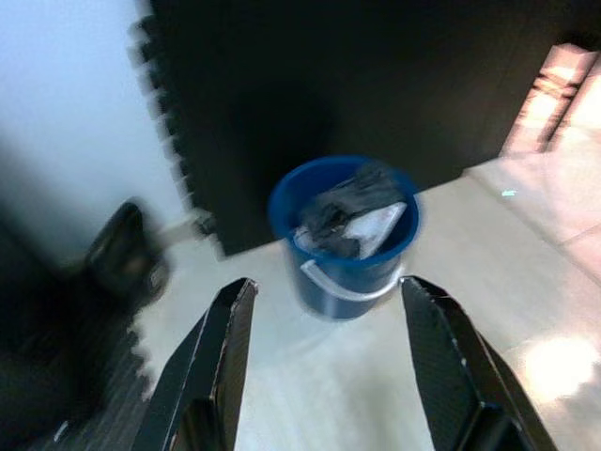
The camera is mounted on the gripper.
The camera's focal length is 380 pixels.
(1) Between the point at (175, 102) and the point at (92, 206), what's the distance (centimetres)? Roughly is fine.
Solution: Somewhere around 39 centimetres.
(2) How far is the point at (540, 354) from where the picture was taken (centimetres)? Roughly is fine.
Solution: The camera is 86 centimetres from the point at (540, 354).
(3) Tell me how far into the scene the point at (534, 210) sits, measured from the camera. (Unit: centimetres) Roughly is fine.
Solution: I'd estimate 113 centimetres.
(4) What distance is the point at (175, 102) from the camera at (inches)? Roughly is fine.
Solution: 25 inches.
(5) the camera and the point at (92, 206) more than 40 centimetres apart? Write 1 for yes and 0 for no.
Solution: 1
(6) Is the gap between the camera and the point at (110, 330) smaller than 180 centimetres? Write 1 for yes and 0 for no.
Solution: 1
